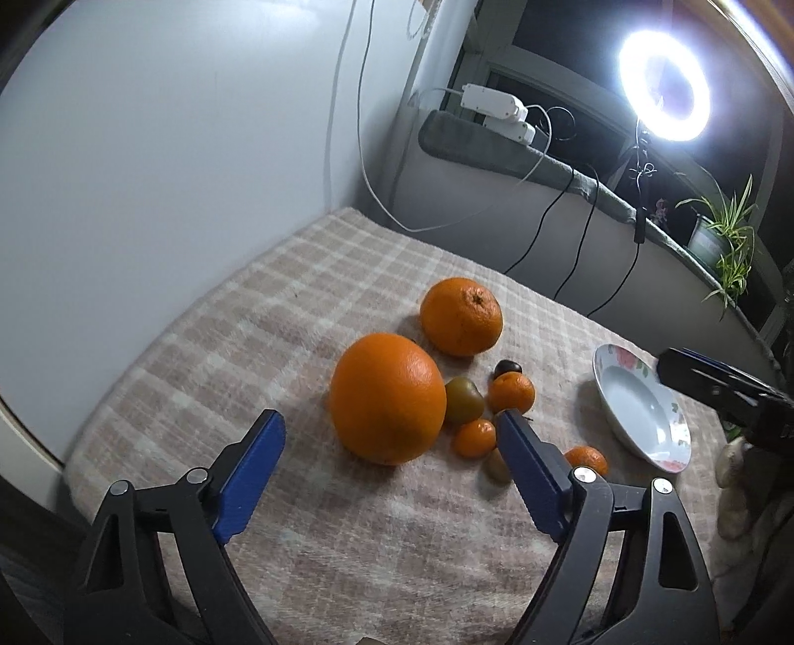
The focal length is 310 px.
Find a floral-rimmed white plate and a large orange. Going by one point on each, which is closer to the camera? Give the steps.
Floral-rimmed white plate: at (643, 413), depth ≈ 26.2 cm
Large orange: at (387, 395), depth ≈ 14.2 cm
Depths: 14.2 < 26.2
Closer to the camera: large orange
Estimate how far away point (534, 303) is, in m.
0.385
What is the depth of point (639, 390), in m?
0.280
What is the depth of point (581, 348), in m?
0.334
